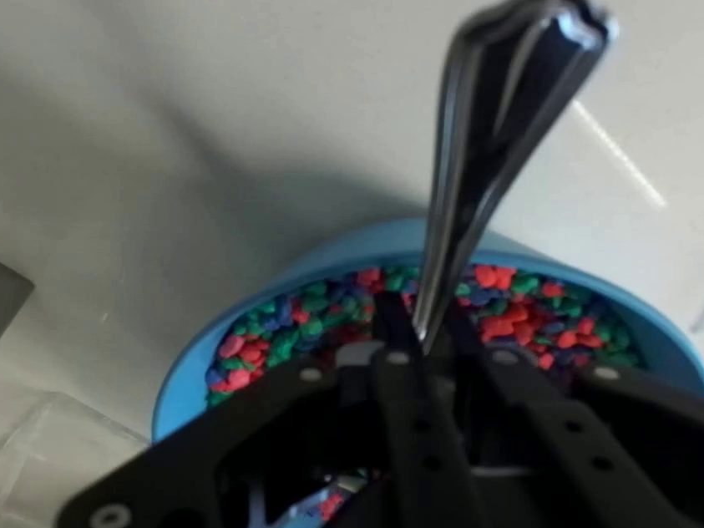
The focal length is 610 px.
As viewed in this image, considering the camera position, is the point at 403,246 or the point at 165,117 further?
the point at 165,117

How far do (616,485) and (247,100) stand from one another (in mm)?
152

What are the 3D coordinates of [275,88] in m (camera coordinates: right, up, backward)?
(-0.024, 0.055, -0.191)

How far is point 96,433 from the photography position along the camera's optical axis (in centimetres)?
28.9

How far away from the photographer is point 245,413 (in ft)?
0.347

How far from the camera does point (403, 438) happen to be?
3.73 inches

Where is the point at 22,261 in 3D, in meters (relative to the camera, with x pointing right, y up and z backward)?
(-0.129, 0.001, -0.231)

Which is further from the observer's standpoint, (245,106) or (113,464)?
(113,464)

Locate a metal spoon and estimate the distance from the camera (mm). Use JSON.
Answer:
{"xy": [473, 139], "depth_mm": 115}

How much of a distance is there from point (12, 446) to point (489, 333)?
24.4 centimetres

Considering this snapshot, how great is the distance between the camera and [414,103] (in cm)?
19.5

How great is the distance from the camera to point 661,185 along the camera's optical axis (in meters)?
0.213

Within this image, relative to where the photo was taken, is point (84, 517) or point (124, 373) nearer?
point (84, 517)

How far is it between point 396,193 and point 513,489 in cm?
13.4

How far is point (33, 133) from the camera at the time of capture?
0.654 feet

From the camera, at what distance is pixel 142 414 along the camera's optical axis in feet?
0.932

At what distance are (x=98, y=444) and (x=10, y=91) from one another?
18.0 centimetres

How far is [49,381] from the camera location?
0.271 meters
